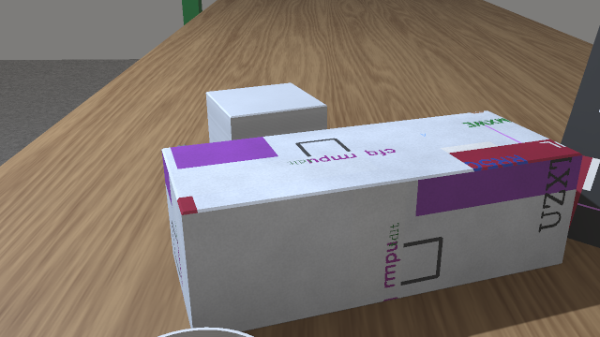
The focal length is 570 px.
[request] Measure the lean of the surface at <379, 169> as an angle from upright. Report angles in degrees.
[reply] 90
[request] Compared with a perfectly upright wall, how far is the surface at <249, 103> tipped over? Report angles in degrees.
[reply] 90
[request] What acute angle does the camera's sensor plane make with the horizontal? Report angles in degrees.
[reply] 67
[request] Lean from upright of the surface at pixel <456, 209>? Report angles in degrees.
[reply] 0
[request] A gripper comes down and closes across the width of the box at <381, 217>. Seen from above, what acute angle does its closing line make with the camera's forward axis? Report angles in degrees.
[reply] 18
